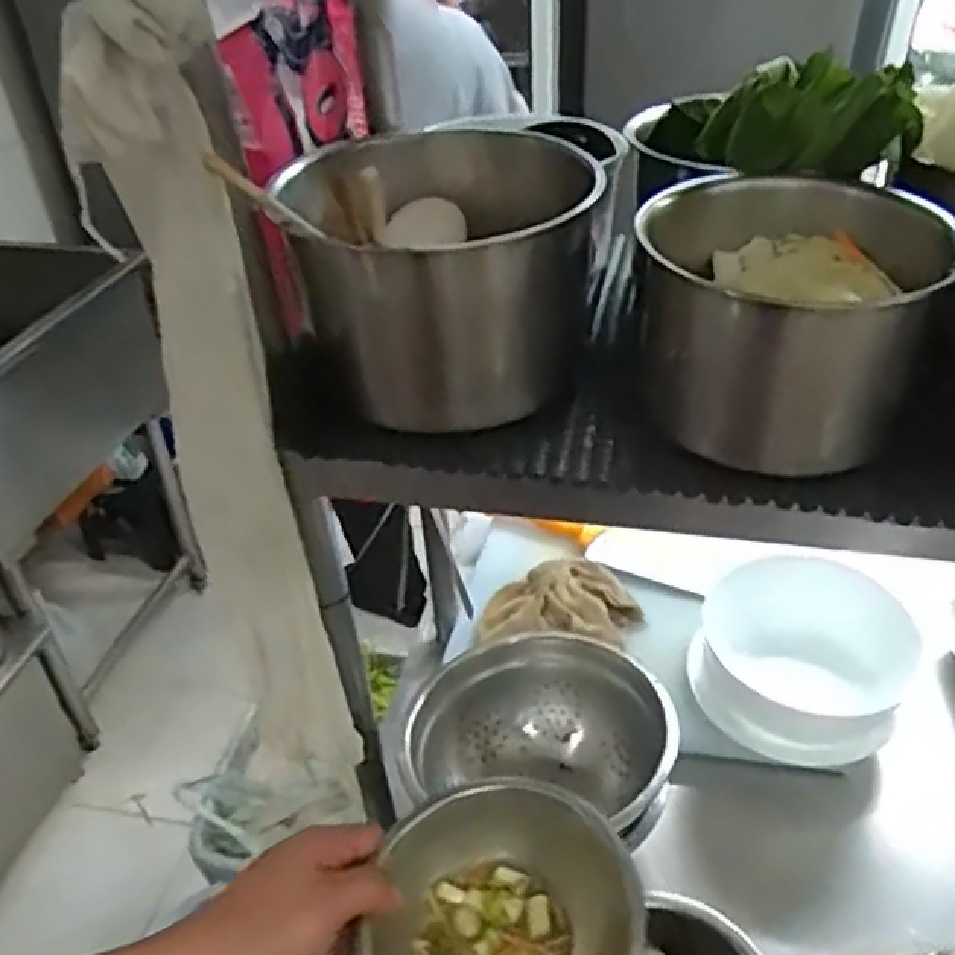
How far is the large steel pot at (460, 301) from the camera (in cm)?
49.6
